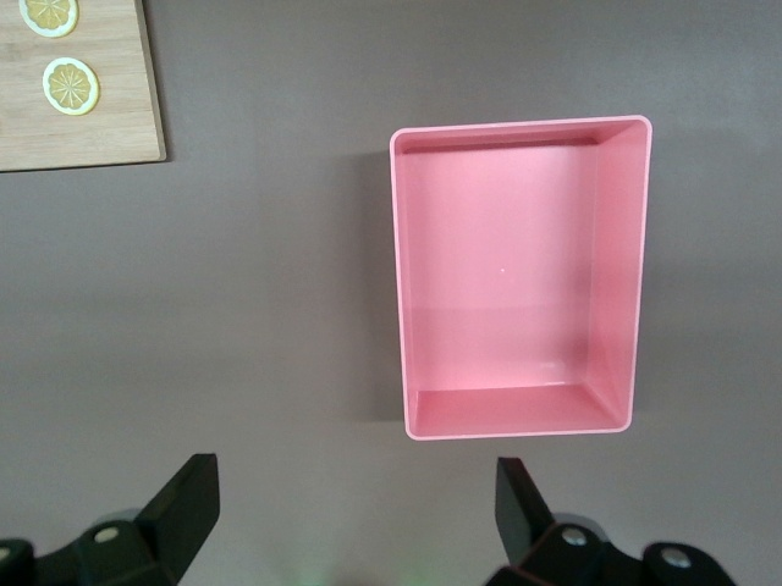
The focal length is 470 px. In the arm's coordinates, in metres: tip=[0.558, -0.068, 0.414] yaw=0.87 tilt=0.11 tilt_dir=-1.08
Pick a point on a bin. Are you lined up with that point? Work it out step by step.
Bin: at (519, 274)
Where the gripper would land: (394, 271)
Gap right in the image ≈ 0.149 m
Gap up in the image ≈ -0.004 m
Image right, in the arm's axes = (cos(yaw), sin(yaw)) = (cos(0.87), sin(0.87)) = (0.645, 0.764)
Image up, in the arm's axes = (-sin(yaw), cos(yaw)) = (-0.764, 0.645)
Move = gap right · image right + gap up · image up = 0.149 · (0.645, 0.764) + (-0.004) · (-0.764, 0.645) = (0.099, 0.111) m
Target = tip + move = (0.558, -0.068) + (0.099, 0.111) = (0.657, 0.043) m
Length of the move = √(0.099² + 0.111²) = 0.149 m
Lined up (within 0.02 m)? 0.149 ≥ 0.02, so no
